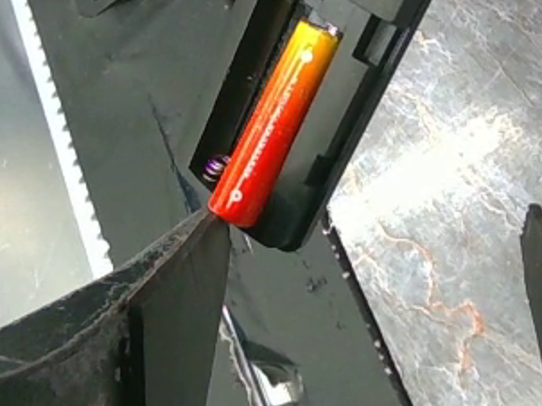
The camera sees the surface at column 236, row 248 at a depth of 34.1 cm.
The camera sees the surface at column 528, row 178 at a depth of 27.4 cm.
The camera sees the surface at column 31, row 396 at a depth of 7.1 cm.
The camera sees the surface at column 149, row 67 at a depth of 37.7 cm.
